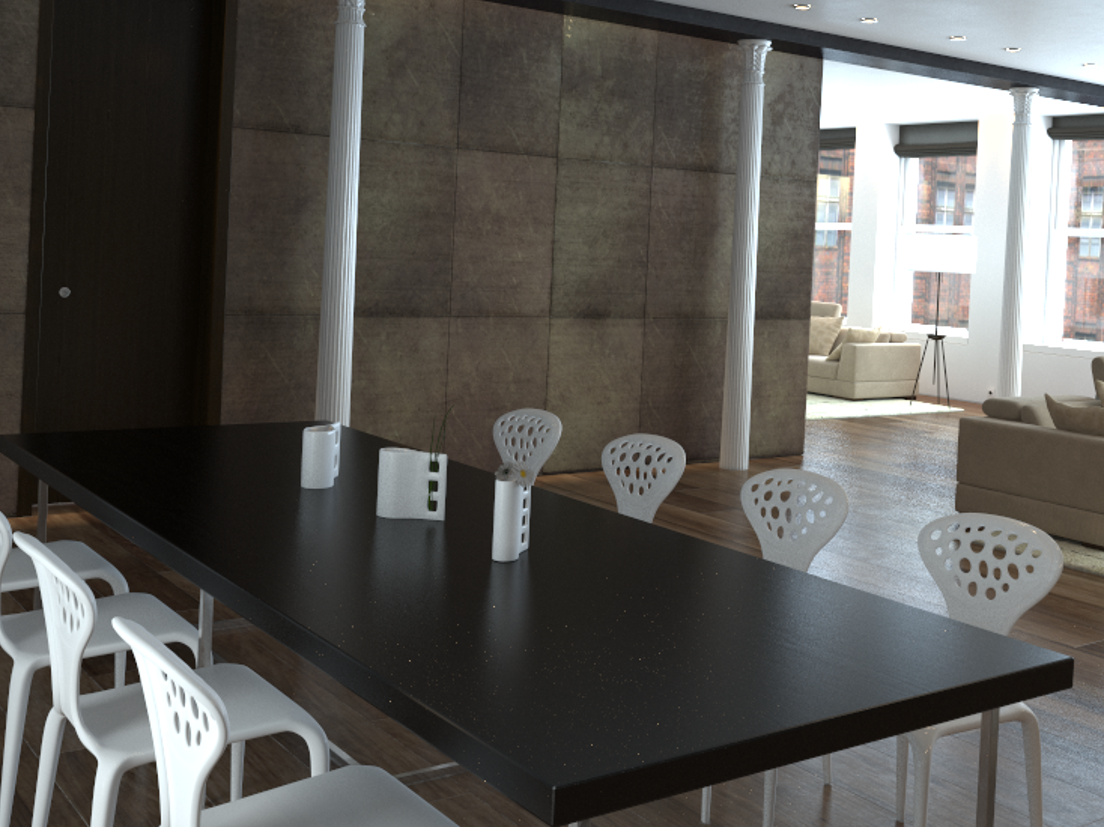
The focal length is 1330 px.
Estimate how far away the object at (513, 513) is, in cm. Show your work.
Edge pixels: (512, 465), (507, 562)
Physical size ≈ 22.9 cm
Size in pixels = √((512 − 507)² + (562 − 465)²) = 97 px
Distance from the camera = focal length × physical size / size in pixels = 1330 × 22.9 / 97 = 314.0 cm
